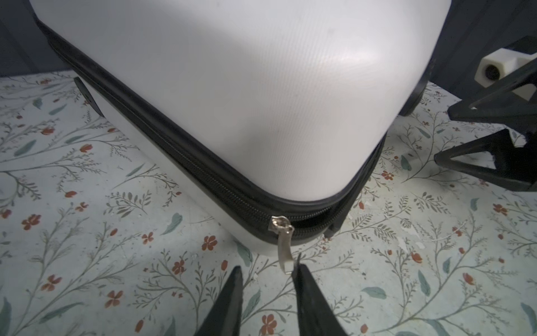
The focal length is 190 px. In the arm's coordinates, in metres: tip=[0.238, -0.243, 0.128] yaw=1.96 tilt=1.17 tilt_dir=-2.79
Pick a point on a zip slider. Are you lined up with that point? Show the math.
Zip slider: at (280, 226)
Going straight down, the gripper lands at: (254, 307)
Offset right in the image ≈ 0.008 m
Offset up in the image ≈ 0.025 m
Image right, in the arm's axes = (cos(yaw), sin(yaw)) = (cos(1.96), sin(1.96)) = (-0.379, 0.925)
Image up, in the arm's axes = (-sin(yaw), cos(yaw)) = (-0.925, -0.379)
Move = offset right · image right + offset up · image up = 0.008 · (-0.379, 0.925) + 0.025 · (-0.925, -0.379) = (-0.026, -0.002) m
Target = tip + move = (0.238, -0.243) + (-0.026, -0.002) = (0.212, -0.245) m
Distance to move = √((-0.026)² + (-0.002)²) = 0.026 m
Lined up (within 0.02 m)? 0.026 ≥ 0.02, so no
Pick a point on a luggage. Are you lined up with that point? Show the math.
Luggage: at (256, 95)
Going straight down, the gripper lands at: (254, 307)
Offset right in the image ≈ -0.011 m
Offset up in the image ≈ 0.045 m
Image right, in the arm's axes = (cos(yaw), sin(yaw)) = (cos(1.96), sin(1.96)) = (-0.379, 0.925)
Image up, in the arm's axes = (-sin(yaw), cos(yaw)) = (-0.925, -0.379)
Move = offset right · image right + offset up · image up = -0.011 · (-0.379, 0.925) + 0.045 · (-0.925, -0.379) = (-0.037, -0.027) m
Target = tip + move = (0.238, -0.243) + (-0.037, -0.027) = (0.201, -0.270) m
Distance to move = √((-0.037)² + (-0.027)²) = 0.046 m
Lined up (within 0.02 m)? 0.046 ≥ 0.02, so no
